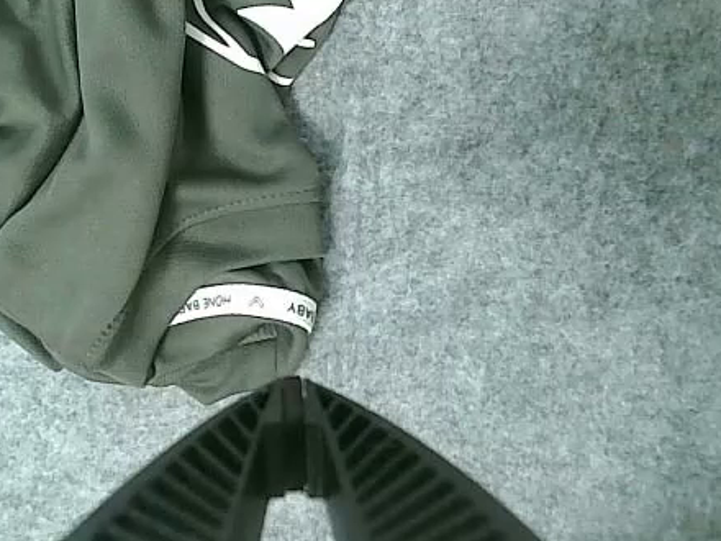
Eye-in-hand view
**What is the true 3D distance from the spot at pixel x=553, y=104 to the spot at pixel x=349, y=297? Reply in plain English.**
Estimated: 91 millimetres.

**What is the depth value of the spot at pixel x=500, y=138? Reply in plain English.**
It's 239 millimetres away.

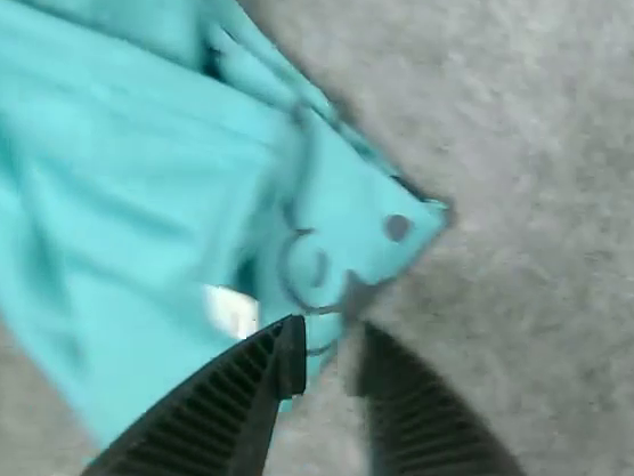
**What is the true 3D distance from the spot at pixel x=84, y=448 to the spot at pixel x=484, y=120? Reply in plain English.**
Estimated: 191 millimetres.

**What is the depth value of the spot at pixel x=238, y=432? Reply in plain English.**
It's 92 millimetres away.

